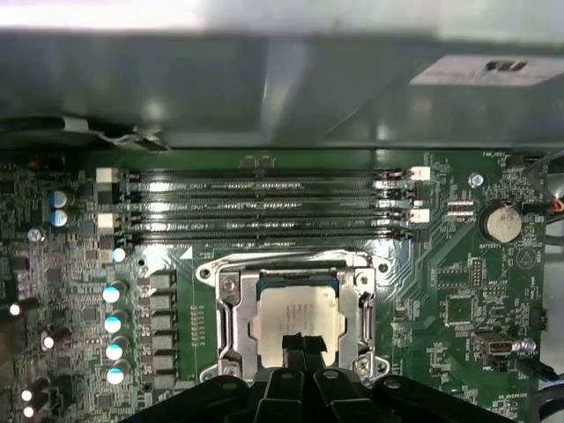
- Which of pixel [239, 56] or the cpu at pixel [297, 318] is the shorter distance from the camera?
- pixel [239, 56]
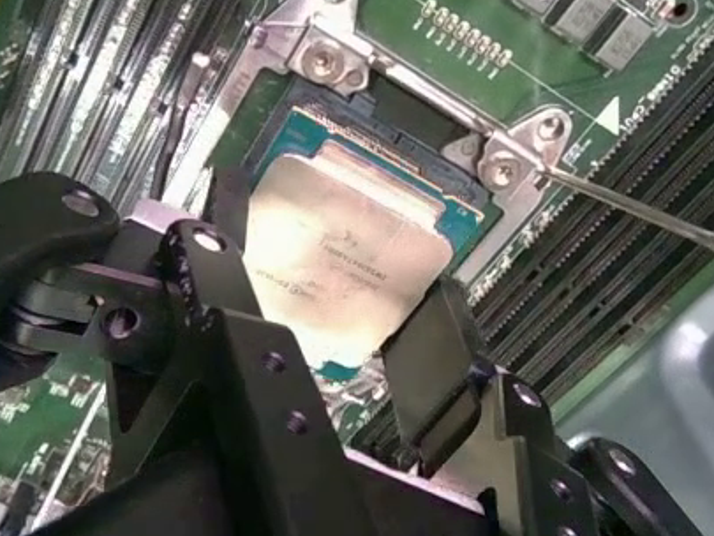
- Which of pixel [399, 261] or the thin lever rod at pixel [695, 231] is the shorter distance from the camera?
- the thin lever rod at pixel [695, 231]
